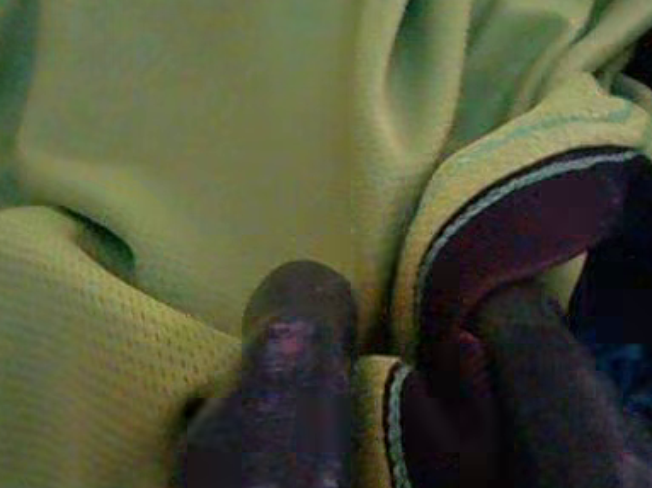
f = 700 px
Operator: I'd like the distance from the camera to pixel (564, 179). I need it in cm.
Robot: roughly 9.7 centimetres
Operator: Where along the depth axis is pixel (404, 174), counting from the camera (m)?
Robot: roughly 0.103 metres
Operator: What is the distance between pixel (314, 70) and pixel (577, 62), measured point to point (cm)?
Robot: roughly 5.1 centimetres
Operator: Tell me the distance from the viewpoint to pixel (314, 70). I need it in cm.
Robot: roughly 13.5 centimetres
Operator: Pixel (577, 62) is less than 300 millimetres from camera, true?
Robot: yes
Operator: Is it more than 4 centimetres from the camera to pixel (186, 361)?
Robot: yes
